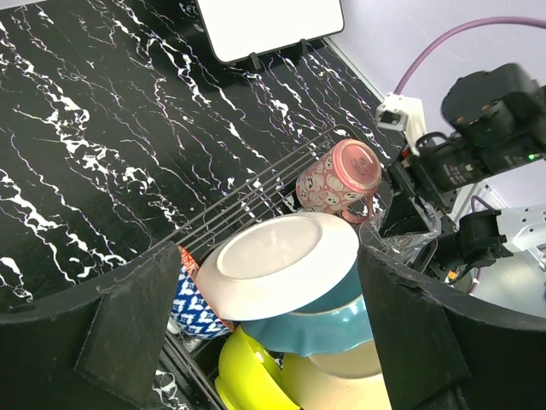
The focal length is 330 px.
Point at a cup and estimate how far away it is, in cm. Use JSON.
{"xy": [345, 177], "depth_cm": 46.4}
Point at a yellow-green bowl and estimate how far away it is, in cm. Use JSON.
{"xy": [249, 382], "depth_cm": 33.1}
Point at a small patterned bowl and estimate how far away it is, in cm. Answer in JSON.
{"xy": [192, 313], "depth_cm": 33.2}
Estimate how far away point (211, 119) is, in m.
0.575
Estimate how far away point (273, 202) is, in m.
0.564
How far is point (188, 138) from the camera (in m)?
0.542
